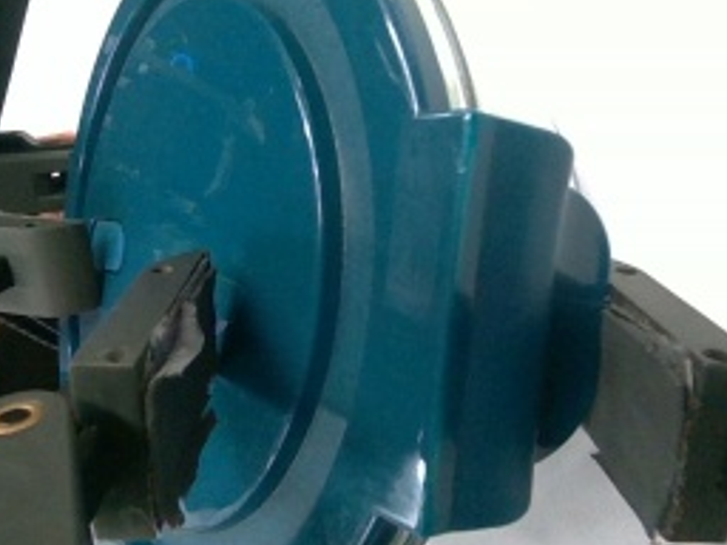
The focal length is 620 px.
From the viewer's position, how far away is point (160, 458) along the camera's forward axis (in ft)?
0.22

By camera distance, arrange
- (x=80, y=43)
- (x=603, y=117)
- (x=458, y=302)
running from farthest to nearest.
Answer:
(x=80, y=43)
(x=603, y=117)
(x=458, y=302)

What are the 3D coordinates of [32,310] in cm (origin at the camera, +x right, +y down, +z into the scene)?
(-8.1, 0.9, 14.6)

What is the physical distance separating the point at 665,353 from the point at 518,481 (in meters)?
0.02

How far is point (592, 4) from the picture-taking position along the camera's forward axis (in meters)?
0.15

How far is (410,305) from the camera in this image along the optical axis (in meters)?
0.07

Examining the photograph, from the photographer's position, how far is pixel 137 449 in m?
0.07

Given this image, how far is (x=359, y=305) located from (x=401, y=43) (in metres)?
0.03

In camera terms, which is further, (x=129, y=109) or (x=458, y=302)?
(x=129, y=109)

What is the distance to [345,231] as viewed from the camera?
3.06 inches

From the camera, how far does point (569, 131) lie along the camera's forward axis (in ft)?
0.49

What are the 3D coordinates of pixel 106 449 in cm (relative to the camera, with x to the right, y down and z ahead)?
(-2.8, 1.9, 6.6)

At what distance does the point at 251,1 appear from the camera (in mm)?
95

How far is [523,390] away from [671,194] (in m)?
0.08

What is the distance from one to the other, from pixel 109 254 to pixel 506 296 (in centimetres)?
12.0

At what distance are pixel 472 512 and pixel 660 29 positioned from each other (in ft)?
0.38

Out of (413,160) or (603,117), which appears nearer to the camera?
(413,160)

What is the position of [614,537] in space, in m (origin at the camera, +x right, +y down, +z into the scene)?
(0.054, 0.057, 0.135)

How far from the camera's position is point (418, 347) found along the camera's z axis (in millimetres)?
66

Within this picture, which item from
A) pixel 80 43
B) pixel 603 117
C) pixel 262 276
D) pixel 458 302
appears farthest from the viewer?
pixel 80 43

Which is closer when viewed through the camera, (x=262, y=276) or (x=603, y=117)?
(x=262, y=276)

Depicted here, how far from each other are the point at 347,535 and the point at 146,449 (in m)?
0.03

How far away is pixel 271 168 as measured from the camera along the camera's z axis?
0.290 feet
